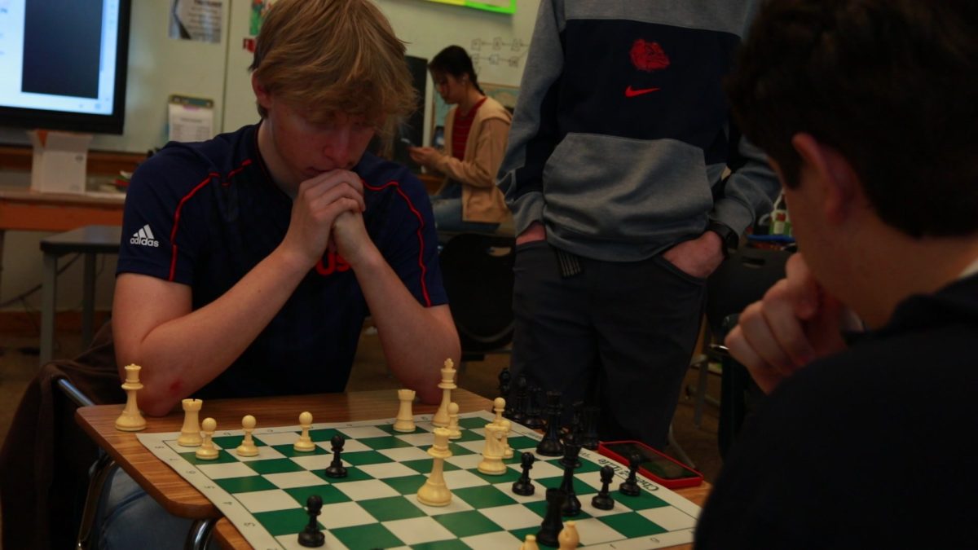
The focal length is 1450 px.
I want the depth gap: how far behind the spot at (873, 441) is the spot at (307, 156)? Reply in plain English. 3.3 feet farther.
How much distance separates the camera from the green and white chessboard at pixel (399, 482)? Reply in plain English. Its depth is about 5.7 feet.
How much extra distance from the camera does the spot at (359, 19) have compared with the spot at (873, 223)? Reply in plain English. The spot at (359, 19) sits 2.9 feet further back.
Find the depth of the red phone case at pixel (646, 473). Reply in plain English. Somewhere near 6.0 feet.
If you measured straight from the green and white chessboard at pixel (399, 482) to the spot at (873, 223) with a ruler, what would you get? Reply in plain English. I get 2.3 feet.
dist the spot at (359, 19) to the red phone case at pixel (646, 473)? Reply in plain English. Estimated: 2.6 feet.
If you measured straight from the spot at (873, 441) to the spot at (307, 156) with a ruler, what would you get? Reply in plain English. The distance is about 3.9 feet.
